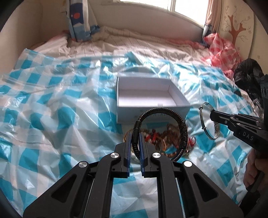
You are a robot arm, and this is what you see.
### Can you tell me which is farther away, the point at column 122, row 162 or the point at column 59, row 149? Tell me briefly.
My answer is the point at column 59, row 149.

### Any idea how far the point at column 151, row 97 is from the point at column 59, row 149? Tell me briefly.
I get 281 millimeters.

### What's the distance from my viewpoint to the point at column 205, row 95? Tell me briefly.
Roughly 298 millimeters.

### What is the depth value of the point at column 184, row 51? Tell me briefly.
Roughly 824 millimeters from the viewpoint.

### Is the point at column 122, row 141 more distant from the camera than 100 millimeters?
yes

